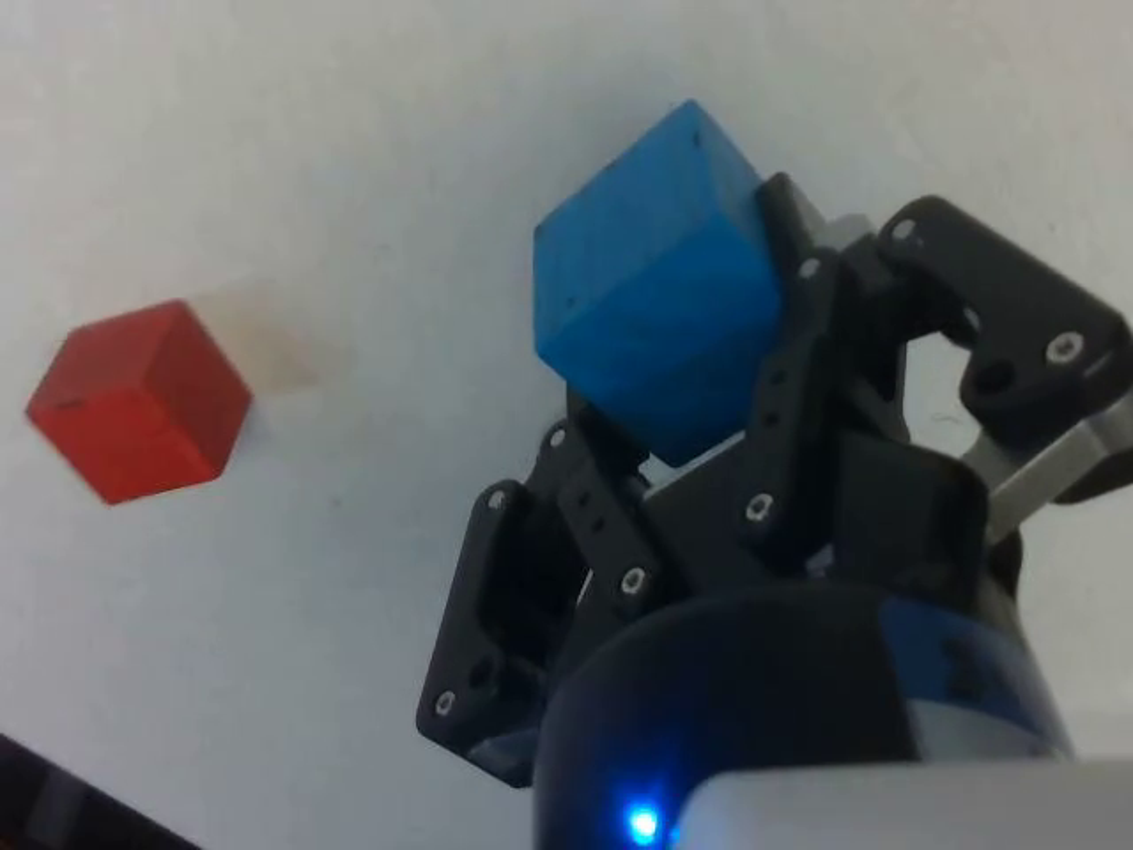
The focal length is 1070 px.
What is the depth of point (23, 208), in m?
0.379
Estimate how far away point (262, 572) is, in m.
0.511
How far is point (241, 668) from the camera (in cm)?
56.5
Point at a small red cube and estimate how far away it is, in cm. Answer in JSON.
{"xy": [142, 402], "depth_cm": 37.1}
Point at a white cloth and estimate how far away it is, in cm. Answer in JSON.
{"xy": [356, 160], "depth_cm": 36.2}
